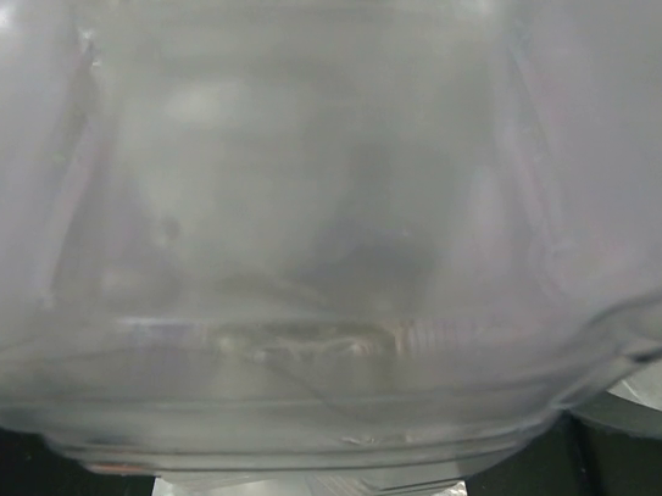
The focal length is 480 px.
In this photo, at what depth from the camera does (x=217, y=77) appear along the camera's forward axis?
0.877 ft

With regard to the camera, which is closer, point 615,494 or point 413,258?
point 615,494

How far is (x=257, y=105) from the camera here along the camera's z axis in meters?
0.263

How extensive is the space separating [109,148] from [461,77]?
198 mm

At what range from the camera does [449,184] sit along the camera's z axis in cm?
24.6

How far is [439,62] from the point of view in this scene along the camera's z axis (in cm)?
27.5

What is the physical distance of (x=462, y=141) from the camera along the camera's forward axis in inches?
10.06

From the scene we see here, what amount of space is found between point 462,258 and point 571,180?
0.249ft

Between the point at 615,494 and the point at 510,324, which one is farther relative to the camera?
the point at 510,324

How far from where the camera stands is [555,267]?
0.229 metres

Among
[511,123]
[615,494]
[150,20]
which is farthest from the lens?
[150,20]

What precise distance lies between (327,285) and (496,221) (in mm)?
91

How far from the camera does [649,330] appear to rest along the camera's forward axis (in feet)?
0.754

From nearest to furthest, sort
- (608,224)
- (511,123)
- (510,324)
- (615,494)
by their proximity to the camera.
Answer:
(615,494) < (510,324) < (608,224) < (511,123)

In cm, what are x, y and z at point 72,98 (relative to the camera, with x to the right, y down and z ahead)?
(-14.3, -8.3, 26.5)

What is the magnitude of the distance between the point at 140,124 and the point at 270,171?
77 millimetres

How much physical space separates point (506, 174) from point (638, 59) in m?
0.116

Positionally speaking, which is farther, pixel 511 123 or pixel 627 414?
pixel 511 123

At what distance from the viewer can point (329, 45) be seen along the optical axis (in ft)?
0.909

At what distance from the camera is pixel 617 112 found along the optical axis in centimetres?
26.3

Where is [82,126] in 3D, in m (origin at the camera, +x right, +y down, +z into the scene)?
(-0.135, -0.066, 0.261)

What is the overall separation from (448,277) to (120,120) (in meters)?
0.194

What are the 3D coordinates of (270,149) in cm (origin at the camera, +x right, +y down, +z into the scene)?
(-3.2, -5.3, 25.7)
